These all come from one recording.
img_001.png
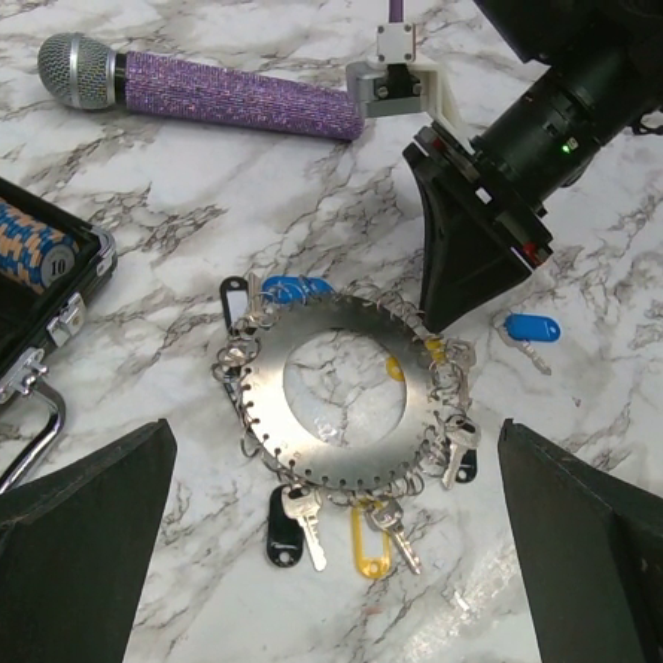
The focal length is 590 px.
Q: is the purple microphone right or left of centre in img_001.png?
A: Left.
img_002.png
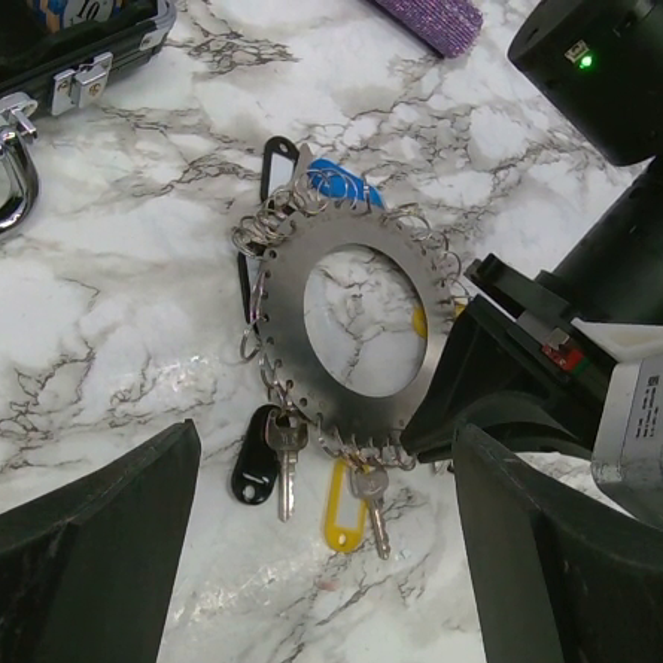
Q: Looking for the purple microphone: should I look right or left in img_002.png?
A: Right.
